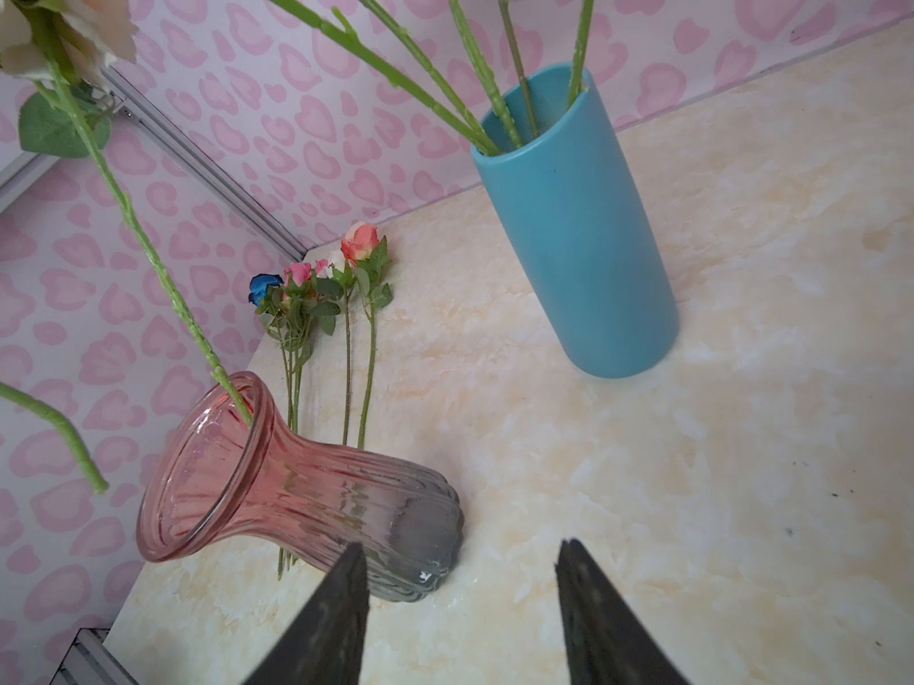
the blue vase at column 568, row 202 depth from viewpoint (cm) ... 20.9
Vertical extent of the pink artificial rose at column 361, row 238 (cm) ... 5.8
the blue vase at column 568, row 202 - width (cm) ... 8.2
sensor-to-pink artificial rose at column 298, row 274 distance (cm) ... 67.2
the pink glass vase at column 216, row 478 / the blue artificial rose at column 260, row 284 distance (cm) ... 53.7
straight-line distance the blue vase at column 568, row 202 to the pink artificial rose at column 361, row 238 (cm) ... 49.9
